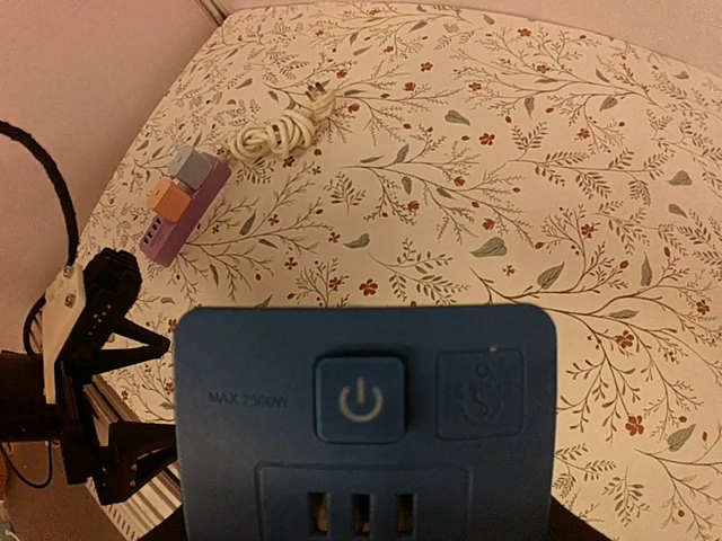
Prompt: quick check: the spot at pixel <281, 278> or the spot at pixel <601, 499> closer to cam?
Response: The nearer one is the spot at pixel <601, 499>.

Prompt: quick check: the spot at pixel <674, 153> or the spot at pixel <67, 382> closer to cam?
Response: The nearer one is the spot at pixel <67, 382>.

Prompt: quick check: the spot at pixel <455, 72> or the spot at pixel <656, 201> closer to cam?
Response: The nearer one is the spot at pixel <656, 201>.

